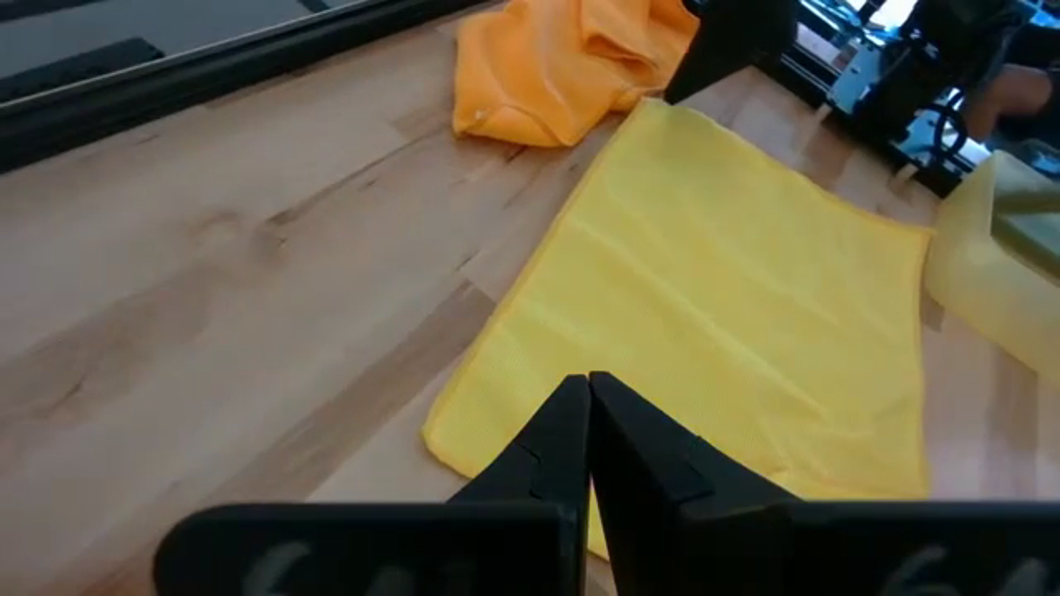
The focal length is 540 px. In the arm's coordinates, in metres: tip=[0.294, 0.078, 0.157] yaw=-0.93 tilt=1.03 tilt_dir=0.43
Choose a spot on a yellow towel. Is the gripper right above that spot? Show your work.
Yellow towel: at (716, 283)
Spot straight below the gripper: (434, 561)
Gap right in the image ≈ 0.178 m
Gap up in the image ≈ 0.192 m
Image right, in the arm's axes = (cos(yaw), sin(yaw)) = (cos(-0.93), sin(-0.93)) = (0.598, -0.802)
Image up, in the arm's axes = (-sin(yaw), cos(yaw)) = (0.802, 0.598)
Move = gap right · image right + gap up · image up = 0.178 · (0.598, -0.802) + 0.192 · (0.802, 0.598) = (0.260, -0.028) m
Goal = tip + move = (0.294, 0.078) + (0.260, -0.028) = (0.554, 0.050) m
Distance to move = √(0.260² + (-0.028)²) = 0.262 m
Lined up (within 0.02 m)? 0.262 ≥ 0.02, so no
